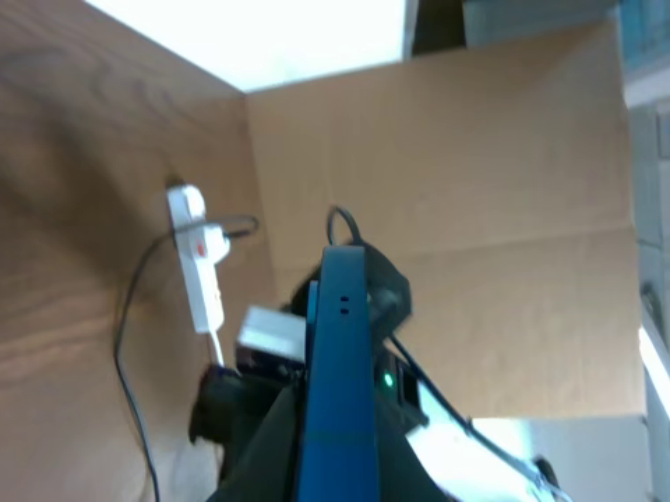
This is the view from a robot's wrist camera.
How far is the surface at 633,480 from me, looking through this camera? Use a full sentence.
The camera is separated from the surface at 633,480 by 3215 millimetres.
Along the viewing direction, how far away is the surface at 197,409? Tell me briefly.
The depth of the surface at 197,409 is 290 millimetres.
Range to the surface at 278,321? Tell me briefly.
The scene depth at the surface at 278,321 is 237 millimetres.
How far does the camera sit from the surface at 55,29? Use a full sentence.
The photo places the surface at 55,29 at a depth of 438 millimetres.
